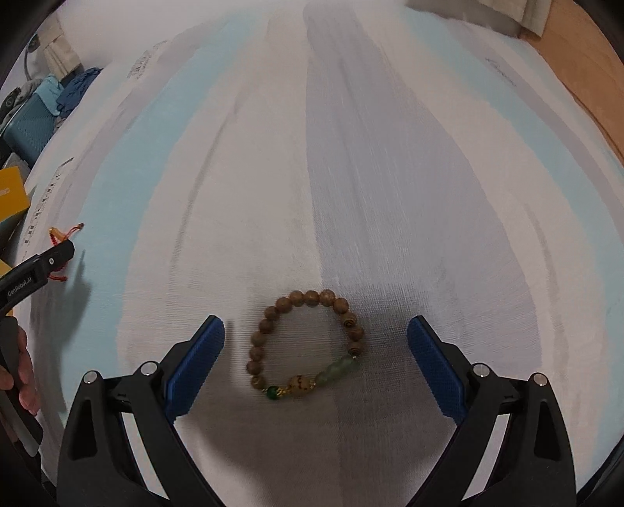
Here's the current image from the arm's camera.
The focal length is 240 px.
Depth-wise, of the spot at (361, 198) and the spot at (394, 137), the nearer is the spot at (361, 198).
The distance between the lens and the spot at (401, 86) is 0.24 m.
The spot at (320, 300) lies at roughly 0.12 m from the camera.
